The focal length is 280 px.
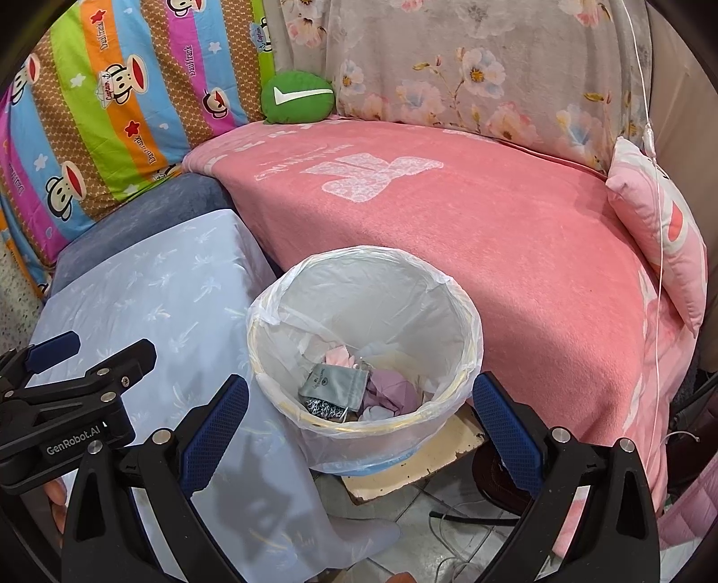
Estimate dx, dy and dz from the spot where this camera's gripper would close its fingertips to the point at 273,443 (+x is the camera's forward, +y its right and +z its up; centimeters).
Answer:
(8.5, -7.8, -8.8)

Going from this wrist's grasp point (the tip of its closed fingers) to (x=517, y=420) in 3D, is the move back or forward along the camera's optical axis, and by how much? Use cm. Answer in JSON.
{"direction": "back", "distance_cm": 5.4}

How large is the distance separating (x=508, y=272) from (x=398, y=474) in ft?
1.124

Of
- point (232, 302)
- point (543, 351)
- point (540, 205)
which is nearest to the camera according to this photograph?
point (543, 351)

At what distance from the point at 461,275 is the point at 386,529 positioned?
31.7cm

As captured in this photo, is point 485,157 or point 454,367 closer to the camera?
point 454,367

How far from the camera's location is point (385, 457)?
10.49 inches

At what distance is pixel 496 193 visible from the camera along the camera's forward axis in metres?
0.441

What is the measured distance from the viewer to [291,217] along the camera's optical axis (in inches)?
19.93

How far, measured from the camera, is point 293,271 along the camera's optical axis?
1.128ft

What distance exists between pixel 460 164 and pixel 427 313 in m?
0.393

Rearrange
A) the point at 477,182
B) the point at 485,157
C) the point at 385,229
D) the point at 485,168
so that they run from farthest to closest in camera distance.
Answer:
the point at 485,157 → the point at 485,168 → the point at 477,182 → the point at 385,229

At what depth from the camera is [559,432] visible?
2.54 inches

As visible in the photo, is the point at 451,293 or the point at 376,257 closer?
the point at 451,293

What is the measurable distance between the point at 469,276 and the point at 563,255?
16.5 cm

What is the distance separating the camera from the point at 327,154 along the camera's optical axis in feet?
2.056

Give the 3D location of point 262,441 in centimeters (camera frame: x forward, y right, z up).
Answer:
(21.4, -8.8, -12.4)

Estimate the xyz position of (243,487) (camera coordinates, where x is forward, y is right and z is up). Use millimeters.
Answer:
(183, -100, -159)

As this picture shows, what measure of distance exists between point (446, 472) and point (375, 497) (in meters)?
0.516

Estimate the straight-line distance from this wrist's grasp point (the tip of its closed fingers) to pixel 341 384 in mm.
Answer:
301

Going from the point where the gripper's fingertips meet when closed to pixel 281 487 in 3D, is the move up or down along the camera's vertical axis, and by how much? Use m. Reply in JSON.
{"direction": "down", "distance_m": 0.117}

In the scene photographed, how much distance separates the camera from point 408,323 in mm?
414

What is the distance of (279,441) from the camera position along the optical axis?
0.709 ft

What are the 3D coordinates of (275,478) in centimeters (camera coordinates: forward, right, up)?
(19.1, -7.2, -14.8)

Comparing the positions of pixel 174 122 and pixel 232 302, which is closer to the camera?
pixel 232 302

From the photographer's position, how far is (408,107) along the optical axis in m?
0.859

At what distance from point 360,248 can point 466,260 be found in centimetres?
14.3
